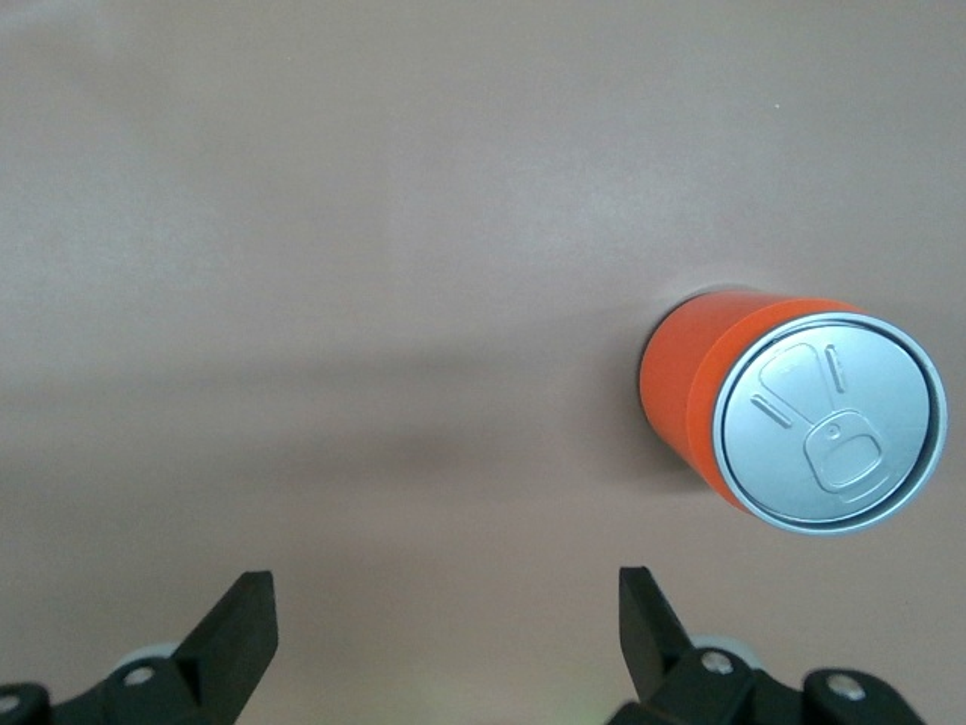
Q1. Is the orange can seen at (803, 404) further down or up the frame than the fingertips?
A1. Up.

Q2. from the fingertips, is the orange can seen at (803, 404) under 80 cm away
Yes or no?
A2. Yes.

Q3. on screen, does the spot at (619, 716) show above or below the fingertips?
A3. Below.

